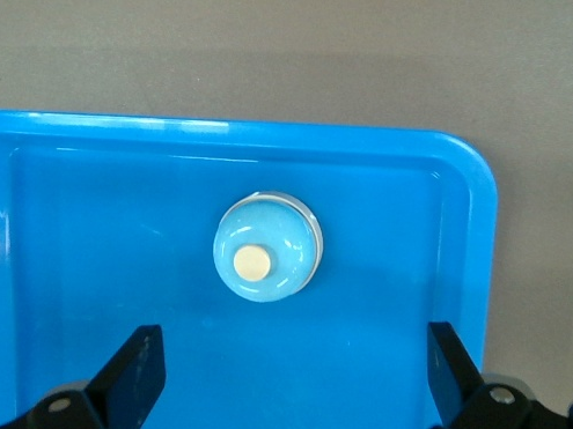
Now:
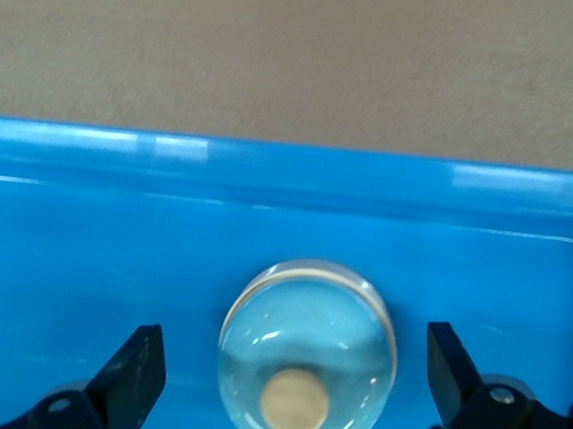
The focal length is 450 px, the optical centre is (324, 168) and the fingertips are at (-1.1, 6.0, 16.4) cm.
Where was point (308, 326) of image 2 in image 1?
[263, 225]
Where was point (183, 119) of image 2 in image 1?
[188, 108]
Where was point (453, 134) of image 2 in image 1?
[353, 109]
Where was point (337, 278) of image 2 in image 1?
[283, 200]
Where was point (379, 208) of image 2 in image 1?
[308, 157]
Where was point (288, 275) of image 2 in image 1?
[254, 198]
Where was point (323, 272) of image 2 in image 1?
[275, 196]
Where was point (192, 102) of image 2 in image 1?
[193, 97]
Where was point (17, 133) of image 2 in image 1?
[92, 122]
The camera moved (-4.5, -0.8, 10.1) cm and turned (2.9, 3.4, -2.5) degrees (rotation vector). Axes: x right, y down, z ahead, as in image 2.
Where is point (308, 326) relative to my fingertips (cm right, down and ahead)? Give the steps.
Match in image 1: (263, 225)
Lens distortion: small
Corrected for the turn = (263, 225) rotated by (-2.9, -3.4, 2.5) degrees = (232, 246)
Parallax in y = 246 - 326 = -80 px
Pixels from centre = 246 - 168 = 78 px
Depth = (focal length * move down - pixels from centre * move ahead) / parallax = (450 * (-0.8) - 78 * 10.1) / (-80) = (-360 - 787.8) / (-80) = -1147.8 / (-80) = 14.3 cm
Right of the camera = (x - centre x) * depth / focal length = (308 - 324) * 14.3 / 450 = -0.5 cm
Down from the camera = (y - centre y) * depth / focal length = (326 - 168) * 14.3 / 450 = 5.0 cm
Offset = (right, down, depth) - fingertips = (-0.5, 5.0, 14.3) - (-1.1, 6.0, 16.4) = (0.6, -1.0, -2.1) cm
Between the fingers? maybe
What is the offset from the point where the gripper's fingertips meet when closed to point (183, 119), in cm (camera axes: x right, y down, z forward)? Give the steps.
Match in image 1: (188, 108)
Lens distortion: small
Corrected for the turn = (188, 108) rotated by (-2.9, -3.4, 2.5) degrees = (162, 124)
Parallax in x = 162 - 183 = -21 px
Pixels from centre = 162 - 324 = -162 px
Depth = (focal length * move right - pixels from centre * move ahead) / parallax = (450 * (-4.5) - (-162) * 10.1) / (-21) = (-2025 - (-1636.2)) / (-21) = -388.8 / (-21) = 18.5 cm
Right of the camera = (x - centre x) * depth / focal length = (183 - 324) * 18.5 / 450 = -5.8 cm
Down from the camera = (y - centre y) * depth / focal length = (119 - 168) * 18.5 / 450 = -2.0 cm
Offset = (right, down, depth) - fingertips = (-5.8, -2.0, 18.5) - (-1.1, 6.0, 16.4) = (-4.7, -8.0, 2.1) cm
Between the fingers? no
